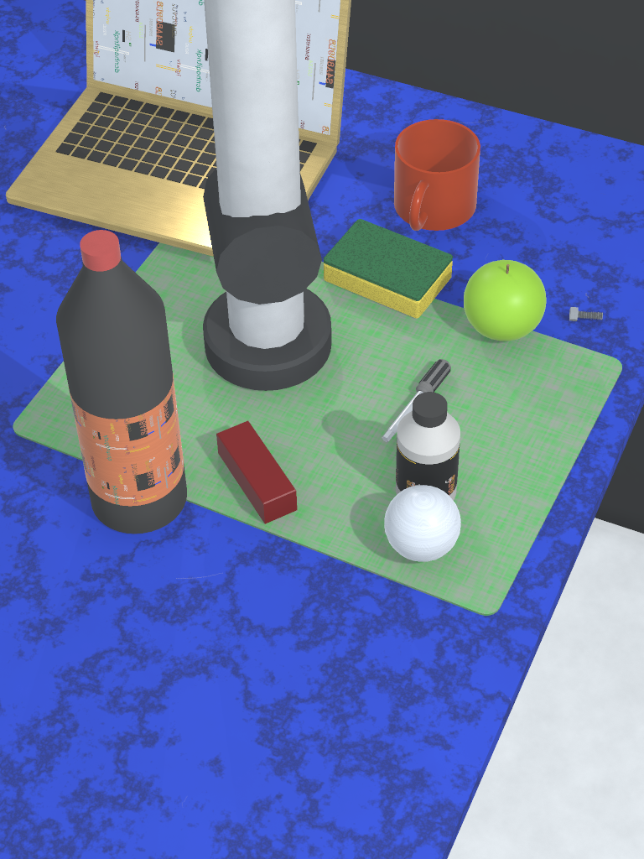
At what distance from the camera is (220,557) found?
4.900ft

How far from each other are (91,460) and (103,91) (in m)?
0.617

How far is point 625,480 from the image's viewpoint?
94.58 inches

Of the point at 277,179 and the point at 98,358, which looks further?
the point at 277,179

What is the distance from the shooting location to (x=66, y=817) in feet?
4.358

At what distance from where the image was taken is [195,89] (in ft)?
6.131

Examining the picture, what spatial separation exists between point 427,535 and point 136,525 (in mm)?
263

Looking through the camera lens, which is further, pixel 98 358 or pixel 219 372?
pixel 219 372

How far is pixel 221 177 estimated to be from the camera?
1.473 meters

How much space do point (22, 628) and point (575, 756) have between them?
1.016m

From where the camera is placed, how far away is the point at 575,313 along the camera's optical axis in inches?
65.72

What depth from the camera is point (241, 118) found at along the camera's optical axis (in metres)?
1.403

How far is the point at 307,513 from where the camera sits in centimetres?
152.1

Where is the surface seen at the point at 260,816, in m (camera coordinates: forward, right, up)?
(1.326, -0.048, -0.304)

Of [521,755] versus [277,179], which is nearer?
[277,179]

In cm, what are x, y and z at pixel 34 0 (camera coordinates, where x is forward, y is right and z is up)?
(205.3, -35.0, 52.2)

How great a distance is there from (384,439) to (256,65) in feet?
1.256
